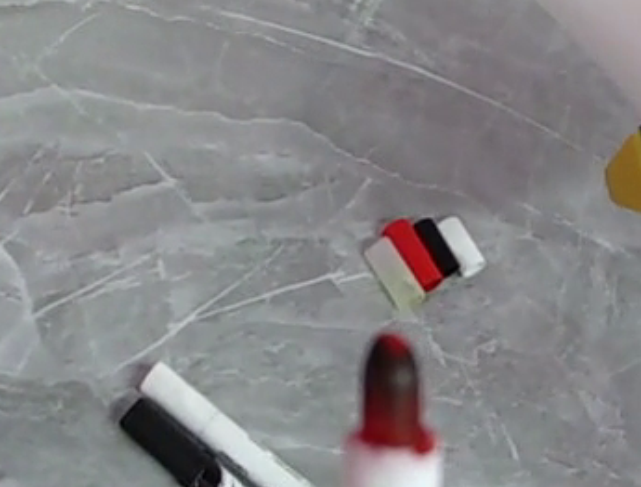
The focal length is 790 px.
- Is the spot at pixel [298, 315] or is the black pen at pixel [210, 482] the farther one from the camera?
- the spot at pixel [298, 315]
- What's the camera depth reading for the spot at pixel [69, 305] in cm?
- 32.1 centimetres
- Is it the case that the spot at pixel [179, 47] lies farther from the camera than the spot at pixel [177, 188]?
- yes
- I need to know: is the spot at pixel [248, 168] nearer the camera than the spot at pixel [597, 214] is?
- yes
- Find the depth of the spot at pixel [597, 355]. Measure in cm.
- 42.6 centimetres
